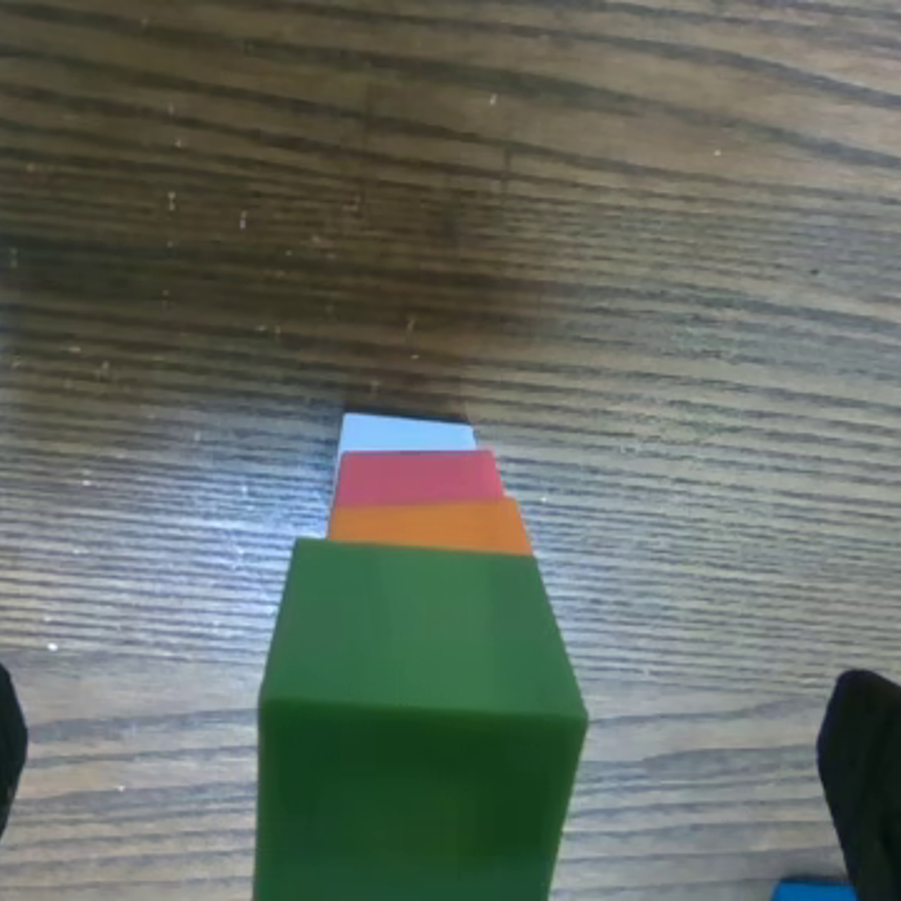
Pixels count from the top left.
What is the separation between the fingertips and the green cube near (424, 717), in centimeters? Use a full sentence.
Distance from the claw tips to the green cube near (424, 717) is estimated at 2.3 centimeters.
